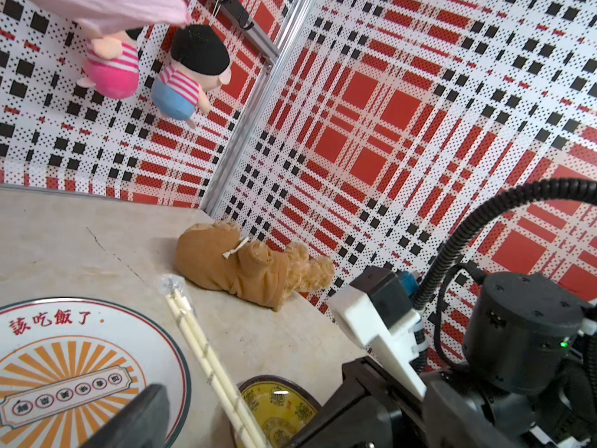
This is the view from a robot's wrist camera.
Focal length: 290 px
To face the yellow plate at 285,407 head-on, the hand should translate 0.4 in left and 10.7 in down.
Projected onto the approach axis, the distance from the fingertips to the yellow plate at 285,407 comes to 7.1 in.
